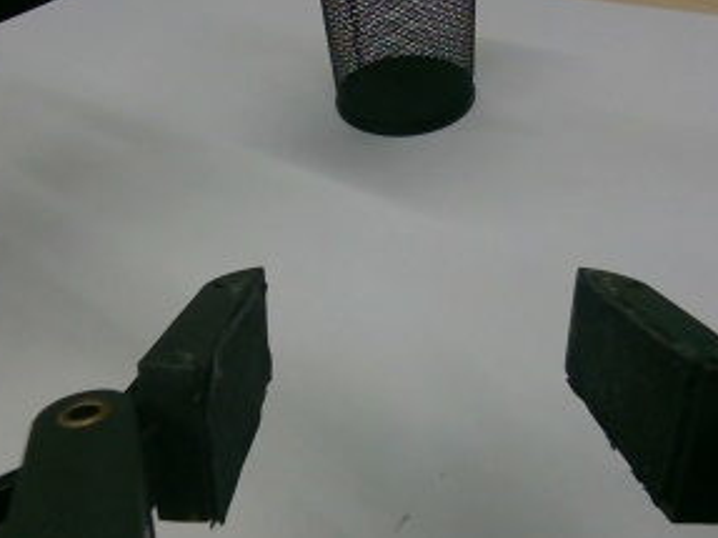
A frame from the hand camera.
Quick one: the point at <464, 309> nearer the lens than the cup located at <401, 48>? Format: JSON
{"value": true}
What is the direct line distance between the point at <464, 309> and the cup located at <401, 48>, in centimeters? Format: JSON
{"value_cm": 13.5}
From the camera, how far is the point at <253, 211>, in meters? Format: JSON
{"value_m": 0.273}
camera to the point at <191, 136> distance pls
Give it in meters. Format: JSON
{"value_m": 0.326}
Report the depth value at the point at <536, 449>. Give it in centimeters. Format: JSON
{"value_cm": 17.5}
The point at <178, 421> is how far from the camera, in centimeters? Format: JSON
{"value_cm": 6.7}
